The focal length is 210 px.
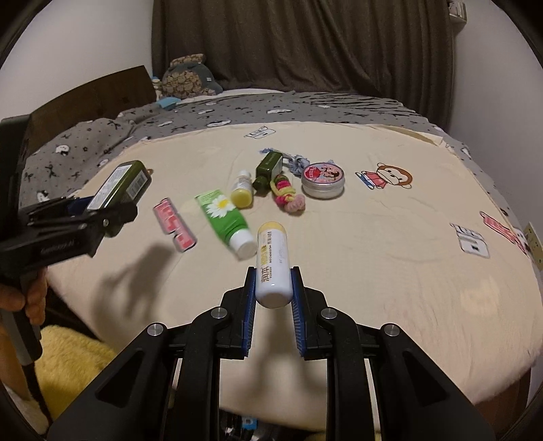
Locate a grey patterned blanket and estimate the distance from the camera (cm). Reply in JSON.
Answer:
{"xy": [237, 108], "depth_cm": 83.4}

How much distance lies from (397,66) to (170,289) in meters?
1.798

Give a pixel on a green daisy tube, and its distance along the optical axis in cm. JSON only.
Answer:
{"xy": [225, 221], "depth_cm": 27.1}

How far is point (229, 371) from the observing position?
0.150 meters

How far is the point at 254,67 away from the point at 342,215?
62.18 inches

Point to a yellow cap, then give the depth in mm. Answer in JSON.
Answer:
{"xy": [272, 227], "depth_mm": 137}

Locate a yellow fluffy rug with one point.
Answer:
(68, 359)

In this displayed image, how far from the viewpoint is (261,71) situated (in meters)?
1.288

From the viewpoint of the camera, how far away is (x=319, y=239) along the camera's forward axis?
0.805 feet

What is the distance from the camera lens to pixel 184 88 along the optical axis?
4.429ft

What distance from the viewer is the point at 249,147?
1.541 ft

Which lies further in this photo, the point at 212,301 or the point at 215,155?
the point at 215,155

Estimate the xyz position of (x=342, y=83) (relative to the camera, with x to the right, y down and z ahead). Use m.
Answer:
(0.517, -1.007, 1.196)

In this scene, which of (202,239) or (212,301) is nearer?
(212,301)

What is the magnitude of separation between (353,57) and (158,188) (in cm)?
146.4

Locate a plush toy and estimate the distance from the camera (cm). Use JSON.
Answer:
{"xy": [190, 78], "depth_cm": 130.7}

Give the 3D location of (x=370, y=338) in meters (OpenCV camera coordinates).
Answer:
(0.037, 0.043, 0.062)

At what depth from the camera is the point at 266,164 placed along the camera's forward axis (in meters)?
0.317

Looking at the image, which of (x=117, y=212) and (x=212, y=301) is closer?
(x=117, y=212)

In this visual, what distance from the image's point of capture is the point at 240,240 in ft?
0.758

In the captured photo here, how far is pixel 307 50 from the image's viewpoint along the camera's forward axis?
3.564 ft

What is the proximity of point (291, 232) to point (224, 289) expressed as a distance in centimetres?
10.7

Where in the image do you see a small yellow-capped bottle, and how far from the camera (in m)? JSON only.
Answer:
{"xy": [243, 189], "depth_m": 0.291}
